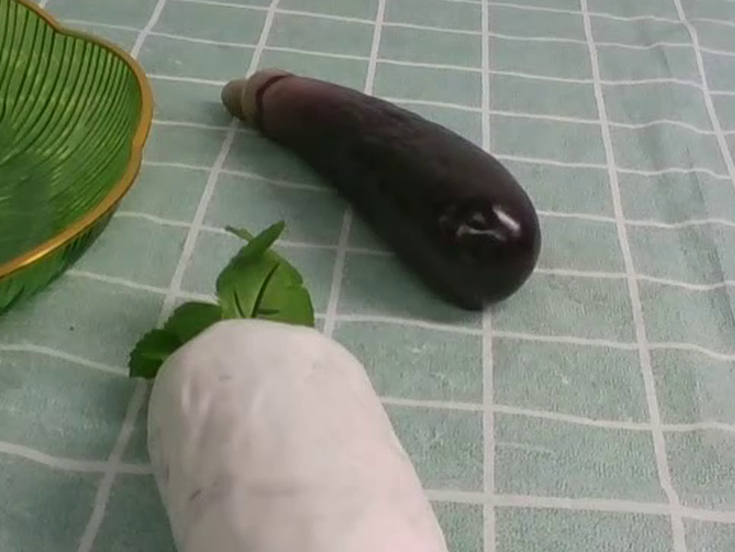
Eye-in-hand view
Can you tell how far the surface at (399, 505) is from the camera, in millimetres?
277 millimetres
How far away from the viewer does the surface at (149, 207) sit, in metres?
0.46 metres
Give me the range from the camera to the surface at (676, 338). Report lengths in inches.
16 inches
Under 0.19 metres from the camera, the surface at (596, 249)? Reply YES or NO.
NO
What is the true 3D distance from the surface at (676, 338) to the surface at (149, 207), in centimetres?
18 centimetres
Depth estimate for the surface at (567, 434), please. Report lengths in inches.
15 inches
